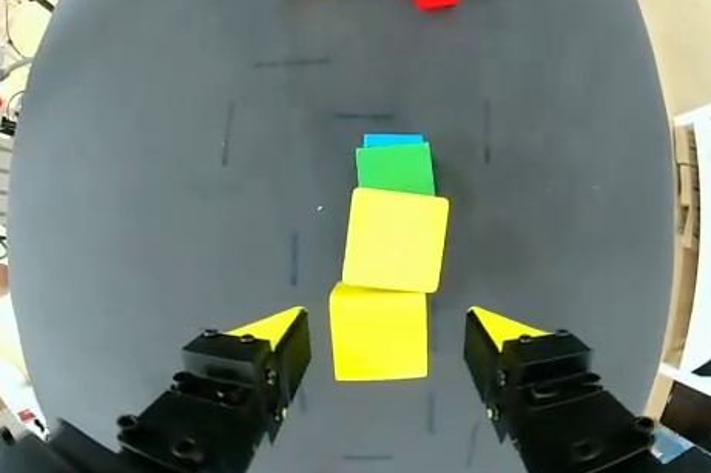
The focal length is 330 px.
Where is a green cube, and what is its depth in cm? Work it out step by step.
Location: (390, 167)
Opposite edges: (358, 174), (432, 168)
Apparent size = √((432 − 358)² + (174 − 168)²) = 74 px
Real size ≈ 3.0 cm
Depth = focal length × real size ÷ apparent size = 330 × 3.0 ÷ 74 = 13.4 cm
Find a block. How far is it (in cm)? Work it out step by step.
Location: (397, 230)
Opposite edges: (347, 235), (443, 247)
Apparent size = √((443 − 347)² + (247 − 235)²) = 97 px
Real size ≈ 3.0 cm
Depth = focal length × real size ÷ apparent size = 330 × 3.0 ÷ 97 = 10.2 cm
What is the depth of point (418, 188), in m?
0.130
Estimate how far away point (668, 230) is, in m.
0.201
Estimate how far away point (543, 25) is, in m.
0.206
